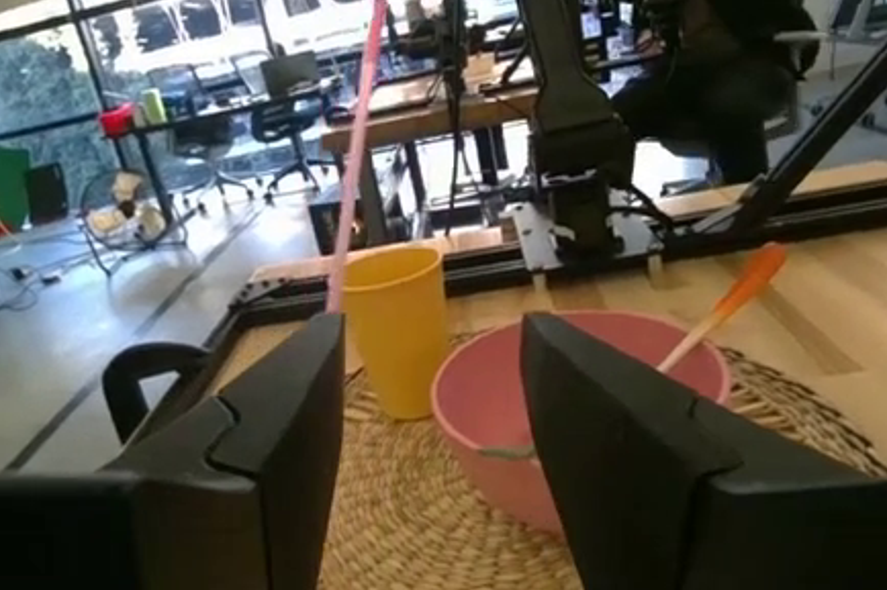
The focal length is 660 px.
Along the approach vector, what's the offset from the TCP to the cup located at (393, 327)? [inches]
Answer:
11.9 in
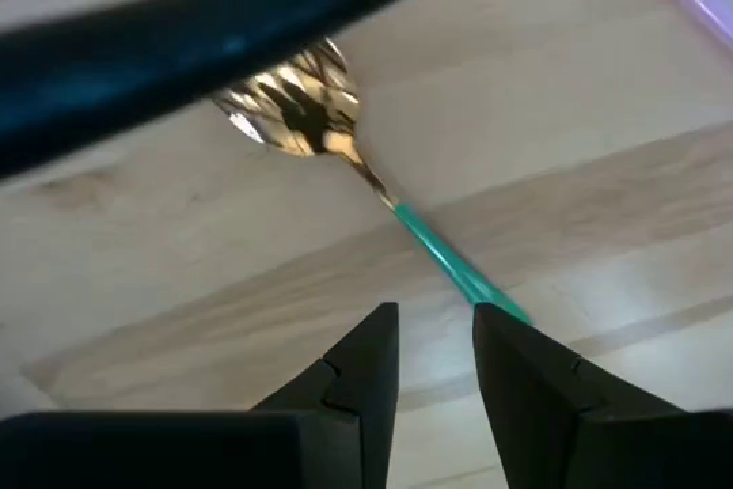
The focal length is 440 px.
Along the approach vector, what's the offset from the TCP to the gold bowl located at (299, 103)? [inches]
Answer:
1.6 in
